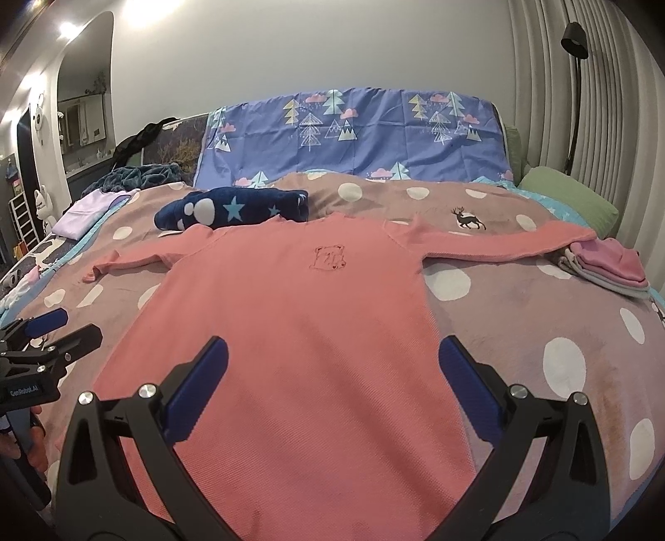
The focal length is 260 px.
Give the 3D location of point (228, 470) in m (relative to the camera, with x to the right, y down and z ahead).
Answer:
(-0.079, 0.158, 0.133)

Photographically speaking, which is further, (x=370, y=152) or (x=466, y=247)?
(x=370, y=152)

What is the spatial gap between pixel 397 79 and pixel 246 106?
2.553 feet

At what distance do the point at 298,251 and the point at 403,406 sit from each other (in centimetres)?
27.2

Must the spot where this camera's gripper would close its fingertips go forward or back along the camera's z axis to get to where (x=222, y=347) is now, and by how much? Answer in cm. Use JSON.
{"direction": "back", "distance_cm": 2.6}

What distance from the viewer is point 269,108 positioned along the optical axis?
1023mm

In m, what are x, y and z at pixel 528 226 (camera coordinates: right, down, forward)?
(0.538, -0.100, 0.544)

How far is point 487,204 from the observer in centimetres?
62.2

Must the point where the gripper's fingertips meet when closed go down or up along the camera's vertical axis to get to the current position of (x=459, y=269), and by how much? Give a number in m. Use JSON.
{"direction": "up", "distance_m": 0.028}

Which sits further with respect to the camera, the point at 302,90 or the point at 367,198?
the point at 302,90

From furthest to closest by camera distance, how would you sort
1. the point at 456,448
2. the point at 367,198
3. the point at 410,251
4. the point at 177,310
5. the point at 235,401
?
the point at 367,198 > the point at 410,251 > the point at 177,310 > the point at 235,401 > the point at 456,448

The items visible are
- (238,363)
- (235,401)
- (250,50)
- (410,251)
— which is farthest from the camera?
(250,50)

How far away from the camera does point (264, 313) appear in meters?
0.278

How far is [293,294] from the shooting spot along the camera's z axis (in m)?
0.303

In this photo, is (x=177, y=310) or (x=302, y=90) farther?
(x=302, y=90)

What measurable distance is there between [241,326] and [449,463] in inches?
9.49

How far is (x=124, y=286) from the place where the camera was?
33.0cm

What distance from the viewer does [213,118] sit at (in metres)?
1.039

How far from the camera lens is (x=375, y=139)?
1002 millimetres

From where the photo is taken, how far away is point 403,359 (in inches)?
8.24

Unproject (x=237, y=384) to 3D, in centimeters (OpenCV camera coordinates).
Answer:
(-8.7, 11.1, 20.2)

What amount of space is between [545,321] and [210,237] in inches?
21.52

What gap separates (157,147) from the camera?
1.062m

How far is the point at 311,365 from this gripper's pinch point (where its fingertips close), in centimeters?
10.9

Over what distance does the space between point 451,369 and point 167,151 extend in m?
1.498

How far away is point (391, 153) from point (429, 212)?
515mm

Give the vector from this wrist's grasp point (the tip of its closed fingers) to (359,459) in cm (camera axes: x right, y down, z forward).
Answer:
(1.8, 10.7, 1.5)
